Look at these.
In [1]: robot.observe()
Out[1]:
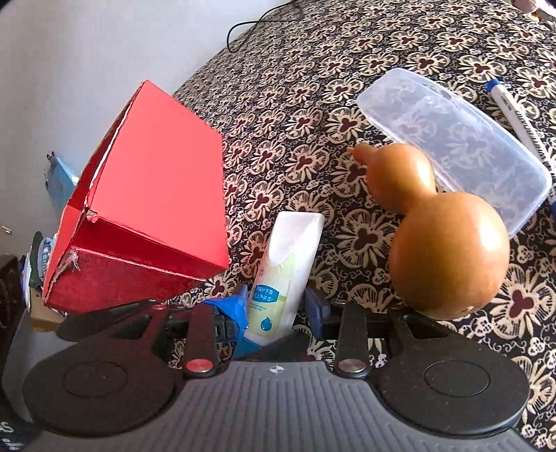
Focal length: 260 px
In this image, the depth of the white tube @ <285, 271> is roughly 14 cm.
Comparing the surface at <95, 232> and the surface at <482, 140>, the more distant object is the surface at <95, 232>.
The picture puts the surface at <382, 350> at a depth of 11 cm.
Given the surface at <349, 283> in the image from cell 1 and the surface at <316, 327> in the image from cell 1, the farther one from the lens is the surface at <349, 283> in the image from cell 1.
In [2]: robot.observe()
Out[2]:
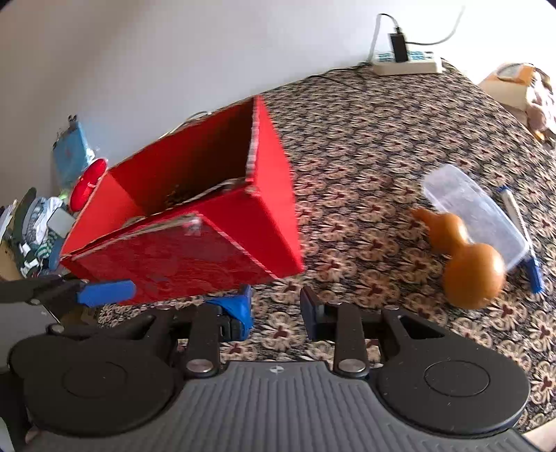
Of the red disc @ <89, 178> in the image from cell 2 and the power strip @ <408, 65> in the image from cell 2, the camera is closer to the power strip.
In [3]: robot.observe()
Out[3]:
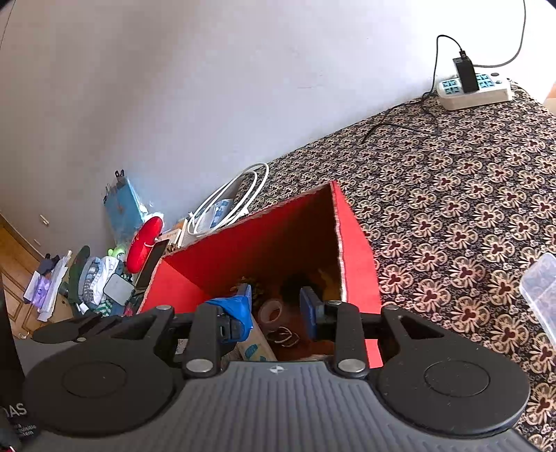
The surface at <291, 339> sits 29 cm from the camera.
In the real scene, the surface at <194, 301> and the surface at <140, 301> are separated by 34 cm, point to point.
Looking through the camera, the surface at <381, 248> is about 32 cm away.
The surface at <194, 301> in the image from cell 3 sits 40 cm from the camera.
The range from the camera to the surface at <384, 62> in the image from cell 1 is 20 cm.
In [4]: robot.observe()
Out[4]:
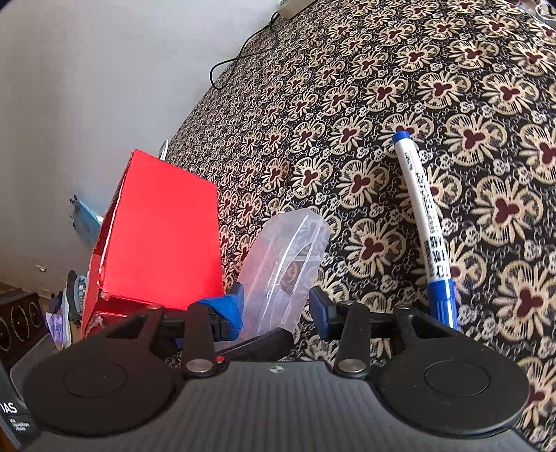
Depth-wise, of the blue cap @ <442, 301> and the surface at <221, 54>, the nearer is the blue cap @ <442, 301>.
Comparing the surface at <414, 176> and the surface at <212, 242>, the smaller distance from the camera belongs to the surface at <414, 176>.
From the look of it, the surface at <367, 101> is 19 cm from the camera.
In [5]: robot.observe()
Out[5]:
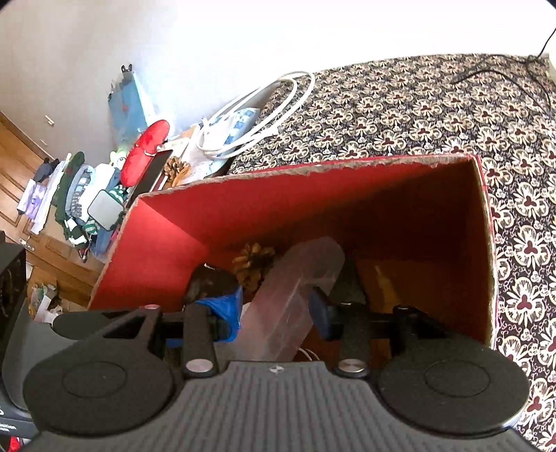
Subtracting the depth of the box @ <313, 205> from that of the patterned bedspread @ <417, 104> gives 12 cm.
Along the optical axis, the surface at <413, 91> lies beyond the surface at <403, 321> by 23 cm.
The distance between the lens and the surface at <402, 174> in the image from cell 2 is 30 cm.
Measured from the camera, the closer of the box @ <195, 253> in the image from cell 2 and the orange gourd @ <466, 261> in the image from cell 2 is the orange gourd.
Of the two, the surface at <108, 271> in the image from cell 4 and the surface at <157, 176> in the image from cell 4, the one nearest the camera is the surface at <108, 271> in the image from cell 4.
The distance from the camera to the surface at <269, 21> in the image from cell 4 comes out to 46 cm.
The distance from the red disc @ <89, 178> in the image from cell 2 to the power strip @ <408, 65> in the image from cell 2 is 93 cm.
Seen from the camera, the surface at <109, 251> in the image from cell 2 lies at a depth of 22 cm.
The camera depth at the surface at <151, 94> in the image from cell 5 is 64 cm.
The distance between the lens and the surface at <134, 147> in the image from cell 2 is 79 cm.
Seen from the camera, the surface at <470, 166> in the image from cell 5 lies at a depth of 9 cm.
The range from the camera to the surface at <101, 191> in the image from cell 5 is 48 cm.
